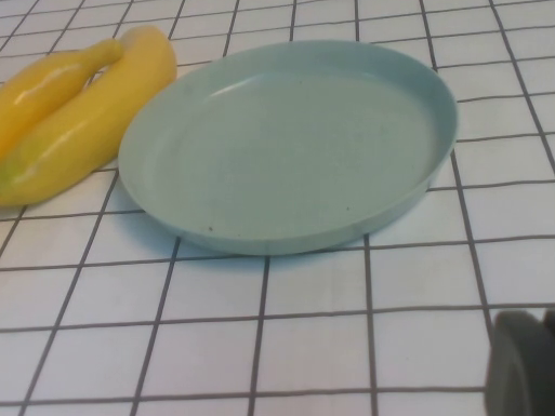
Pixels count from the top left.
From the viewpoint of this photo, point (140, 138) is 38 centimetres away.
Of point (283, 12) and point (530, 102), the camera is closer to point (530, 102).
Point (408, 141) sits 36 centimetres from the camera.
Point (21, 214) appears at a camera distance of 37 centimetres.
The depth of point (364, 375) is 26 centimetres.
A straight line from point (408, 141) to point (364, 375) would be 15 centimetres long.
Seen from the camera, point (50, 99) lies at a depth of 40 centimetres.
